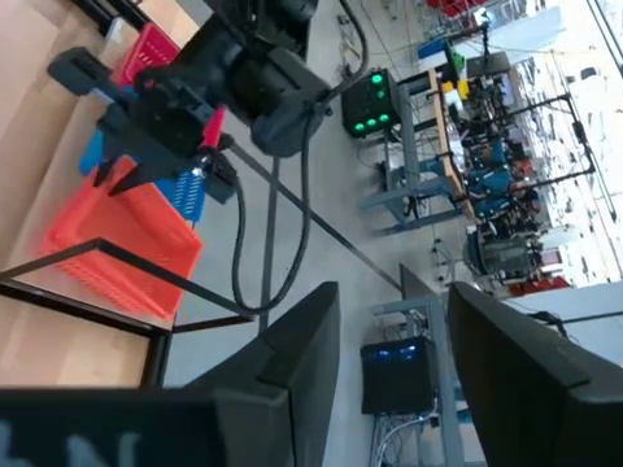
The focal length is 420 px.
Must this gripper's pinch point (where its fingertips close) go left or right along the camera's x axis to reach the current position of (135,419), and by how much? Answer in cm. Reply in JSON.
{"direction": "left", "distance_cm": 3.5}

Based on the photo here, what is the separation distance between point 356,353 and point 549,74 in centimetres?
342.5

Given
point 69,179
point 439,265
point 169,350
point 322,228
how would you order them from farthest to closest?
point 439,265, point 322,228, point 169,350, point 69,179

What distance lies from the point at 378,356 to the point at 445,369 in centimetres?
46.6

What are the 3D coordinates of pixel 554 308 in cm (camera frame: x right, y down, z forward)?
(220.7, 67.7, 361.4)

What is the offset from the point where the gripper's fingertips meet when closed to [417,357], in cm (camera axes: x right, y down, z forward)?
(69.3, 81.2, 266.0)

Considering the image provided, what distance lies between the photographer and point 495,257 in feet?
13.440

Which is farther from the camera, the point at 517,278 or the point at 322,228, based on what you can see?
the point at 517,278

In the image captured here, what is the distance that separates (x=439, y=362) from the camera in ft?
9.239

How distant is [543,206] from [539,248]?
0.422 m

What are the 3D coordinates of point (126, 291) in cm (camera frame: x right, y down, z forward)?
(-19.4, 6.1, 46.3)

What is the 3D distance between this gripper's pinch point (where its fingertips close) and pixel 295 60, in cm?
31.1

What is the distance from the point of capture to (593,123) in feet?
12.549

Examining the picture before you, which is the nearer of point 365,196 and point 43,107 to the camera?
point 43,107

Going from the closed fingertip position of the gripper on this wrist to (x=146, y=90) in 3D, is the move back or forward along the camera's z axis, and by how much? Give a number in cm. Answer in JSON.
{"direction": "forward", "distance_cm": 26.4}

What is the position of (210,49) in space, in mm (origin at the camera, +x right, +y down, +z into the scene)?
(-85, -158, 367)

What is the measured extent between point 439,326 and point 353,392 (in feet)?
2.540

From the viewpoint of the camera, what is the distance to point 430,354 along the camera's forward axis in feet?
9.056

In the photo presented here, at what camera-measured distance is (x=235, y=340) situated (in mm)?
1968

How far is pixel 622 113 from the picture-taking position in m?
3.640

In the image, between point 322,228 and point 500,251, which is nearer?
point 322,228

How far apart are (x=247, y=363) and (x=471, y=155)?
3746mm

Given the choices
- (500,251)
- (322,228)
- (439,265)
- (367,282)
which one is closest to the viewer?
(322,228)

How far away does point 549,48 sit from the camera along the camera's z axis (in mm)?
3865

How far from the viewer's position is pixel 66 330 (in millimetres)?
499

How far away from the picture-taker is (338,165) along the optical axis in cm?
338.6

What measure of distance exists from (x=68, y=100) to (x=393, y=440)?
295.0 centimetres
